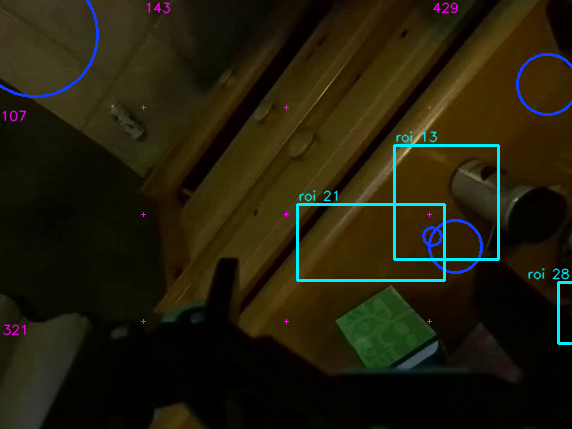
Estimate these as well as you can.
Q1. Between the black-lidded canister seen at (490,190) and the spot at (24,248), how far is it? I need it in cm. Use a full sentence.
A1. Between the spot at (24,248) and the black-lidded canister seen at (490,190), the distance is 101.7cm.

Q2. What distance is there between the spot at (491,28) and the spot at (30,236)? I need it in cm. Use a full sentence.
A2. The distance separating the spot at (491,28) and the spot at (30,236) is roughly 101.5cm.

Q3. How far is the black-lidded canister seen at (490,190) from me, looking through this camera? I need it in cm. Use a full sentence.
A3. The black-lidded canister seen at (490,190) has a depth from the camera of 37.6cm.

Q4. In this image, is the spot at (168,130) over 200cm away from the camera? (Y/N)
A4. N.

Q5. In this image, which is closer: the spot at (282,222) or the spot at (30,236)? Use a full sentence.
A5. Of the spot at (282,222) and the spot at (30,236), the camera is closer to the spot at (282,222).

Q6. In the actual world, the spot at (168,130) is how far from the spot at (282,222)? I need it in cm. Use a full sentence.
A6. Measured point to point, the spot at (168,130) and the spot at (282,222) are 65.5cm apart.

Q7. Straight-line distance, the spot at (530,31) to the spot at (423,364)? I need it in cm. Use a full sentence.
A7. A straight line from the spot at (530,31) to the spot at (423,364) would be 30.1cm long.

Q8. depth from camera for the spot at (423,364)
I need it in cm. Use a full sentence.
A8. The depth of the spot at (423,364) is 39.6cm.

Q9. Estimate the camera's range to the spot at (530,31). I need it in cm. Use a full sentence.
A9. From the lens, the spot at (530,31) is about 37.3cm away.

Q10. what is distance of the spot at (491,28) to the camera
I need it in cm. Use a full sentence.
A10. The estimated depth of the spot at (491,28) from the camera is 37.2cm.

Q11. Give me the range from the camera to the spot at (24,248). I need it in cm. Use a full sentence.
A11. Along the camera's viewing axis, the spot at (24,248) is 101.1cm out.

